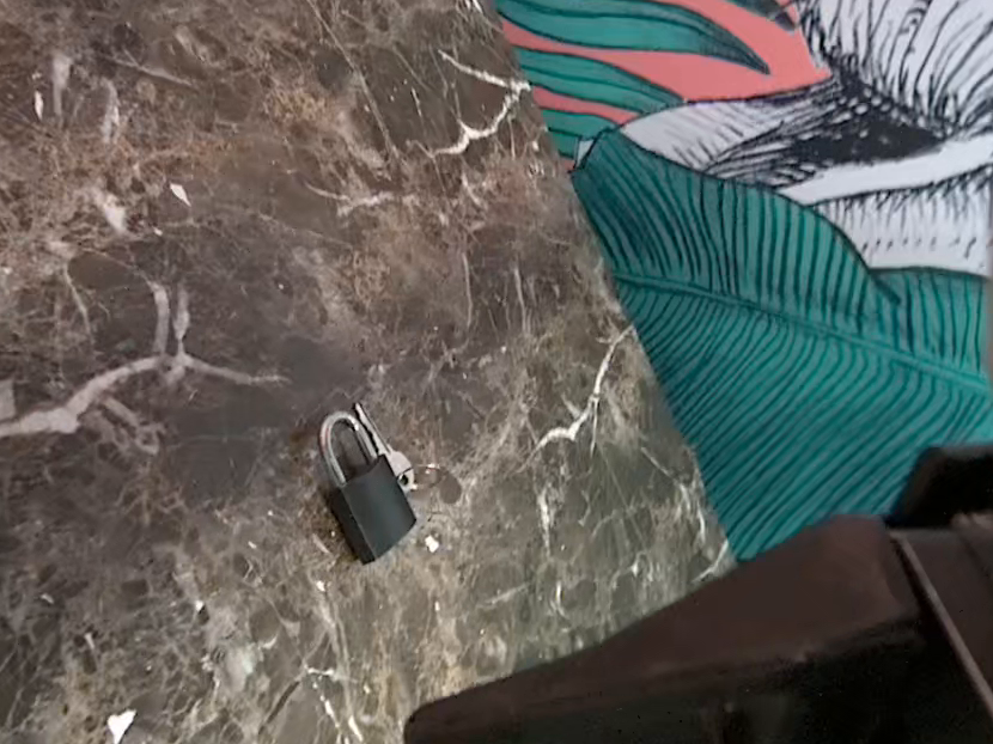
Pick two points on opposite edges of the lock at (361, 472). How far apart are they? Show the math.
Real size ≈ 5.2 cm
Opposite edges: (330, 415), (398, 540)
Size in the image = √((398 - 330)² + (540 - 415)²) = 142 px
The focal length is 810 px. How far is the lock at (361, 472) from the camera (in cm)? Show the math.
Depth = focal length × real size / size in the image = 810 × 5.2 / 142 = 29.7 cm
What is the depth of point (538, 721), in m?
0.12
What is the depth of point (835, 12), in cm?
54.0
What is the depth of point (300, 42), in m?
0.36
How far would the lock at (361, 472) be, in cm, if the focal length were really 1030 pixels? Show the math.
Depth = focal length × real size / size in the image = 1030 × 5.2 / 142 = 37.7 cm
